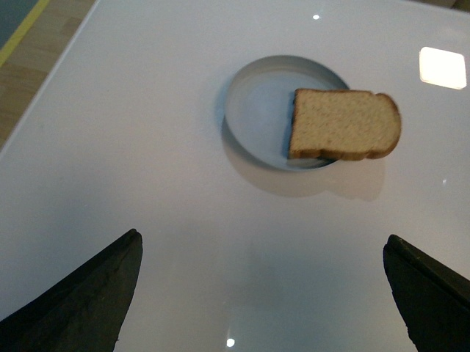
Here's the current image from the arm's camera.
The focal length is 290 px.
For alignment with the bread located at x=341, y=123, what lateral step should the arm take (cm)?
right by 13.3 cm
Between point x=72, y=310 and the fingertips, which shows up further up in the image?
the fingertips
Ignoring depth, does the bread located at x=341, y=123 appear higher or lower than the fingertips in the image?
higher
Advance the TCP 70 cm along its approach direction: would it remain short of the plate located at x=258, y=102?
no
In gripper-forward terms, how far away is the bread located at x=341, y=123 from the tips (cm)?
29.3 cm
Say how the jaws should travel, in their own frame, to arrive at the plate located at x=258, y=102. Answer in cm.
right by 2.7 cm / down by 4.8 cm / forward by 35.8 cm
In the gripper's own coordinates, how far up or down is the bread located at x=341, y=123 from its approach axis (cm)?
down by 5.8 cm
